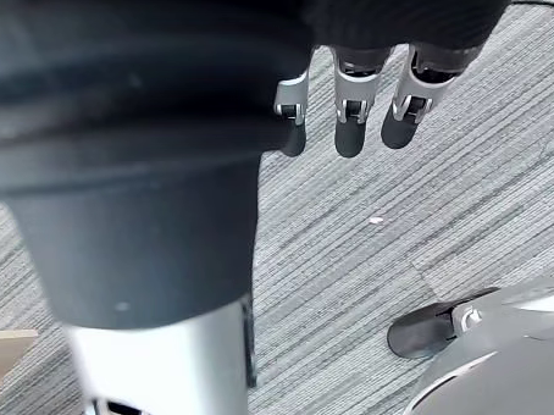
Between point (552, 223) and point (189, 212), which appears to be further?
point (552, 223)

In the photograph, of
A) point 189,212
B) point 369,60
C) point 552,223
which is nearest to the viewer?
point 189,212

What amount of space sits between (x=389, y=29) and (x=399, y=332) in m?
0.555

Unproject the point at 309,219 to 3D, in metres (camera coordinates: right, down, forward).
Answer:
(0.058, 0.022, 0.659)

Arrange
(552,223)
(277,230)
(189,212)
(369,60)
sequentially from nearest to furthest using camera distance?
(189,212), (369,60), (552,223), (277,230)

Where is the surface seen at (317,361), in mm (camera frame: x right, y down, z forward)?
(69, 263, 607)

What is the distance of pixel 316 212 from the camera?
657mm

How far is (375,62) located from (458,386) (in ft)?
0.494

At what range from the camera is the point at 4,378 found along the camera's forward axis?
0.804m

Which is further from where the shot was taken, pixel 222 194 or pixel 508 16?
pixel 508 16

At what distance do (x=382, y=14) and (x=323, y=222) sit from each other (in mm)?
589

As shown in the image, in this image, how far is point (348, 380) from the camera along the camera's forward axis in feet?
1.920

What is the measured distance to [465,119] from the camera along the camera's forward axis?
0.595m

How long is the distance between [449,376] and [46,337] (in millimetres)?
847

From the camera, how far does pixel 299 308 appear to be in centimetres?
63.5

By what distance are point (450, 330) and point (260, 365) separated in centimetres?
32.5

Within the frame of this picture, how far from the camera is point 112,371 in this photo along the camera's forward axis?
52 mm

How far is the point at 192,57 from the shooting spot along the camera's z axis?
4.2cm

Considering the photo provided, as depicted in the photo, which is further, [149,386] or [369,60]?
[369,60]

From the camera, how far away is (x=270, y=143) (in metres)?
0.054

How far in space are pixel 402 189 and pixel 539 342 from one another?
0.464 meters

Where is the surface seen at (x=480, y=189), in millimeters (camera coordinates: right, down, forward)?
(321, -28, 571)

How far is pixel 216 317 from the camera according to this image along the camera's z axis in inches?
2.09
